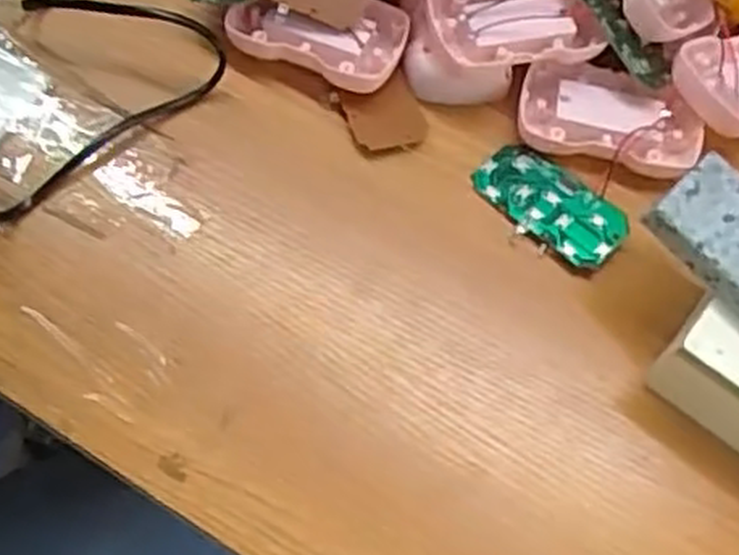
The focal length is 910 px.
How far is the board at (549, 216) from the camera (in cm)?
43.8
